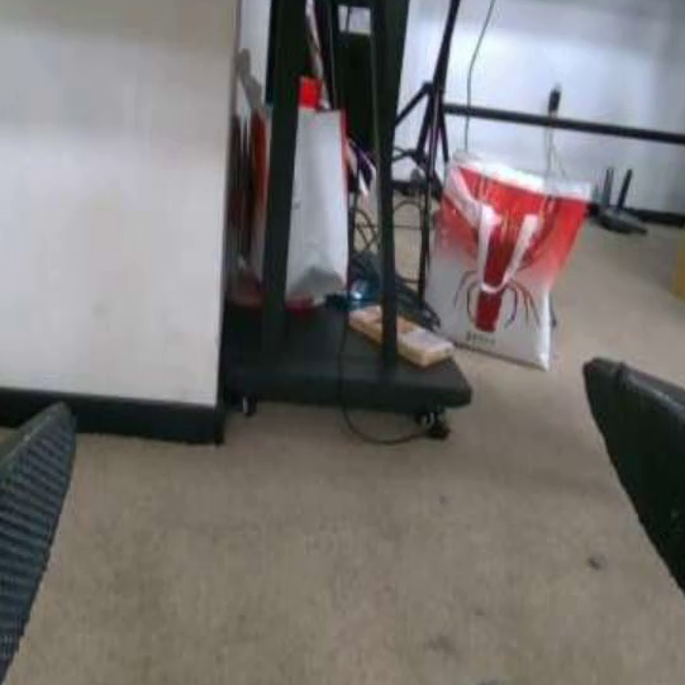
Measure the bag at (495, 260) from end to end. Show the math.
Real size ~ 25.7 cm
Edge pixels: (433, 245), (557, 275)
Size in pixels = sqrt((557 - 433)**2 + (275 - 245)**2) = 128 px
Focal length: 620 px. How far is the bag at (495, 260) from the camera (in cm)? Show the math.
Depth = focal length * real size / size in pixels = 620 * 25.7 / 128 = 124.5 cm
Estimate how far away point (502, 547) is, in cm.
81.4
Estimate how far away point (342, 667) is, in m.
0.625
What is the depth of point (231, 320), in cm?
112.2
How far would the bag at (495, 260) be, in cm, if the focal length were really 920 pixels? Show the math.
Depth = focal length * real size / size in pixels = 920 * 25.7 / 128 = 184.7 cm
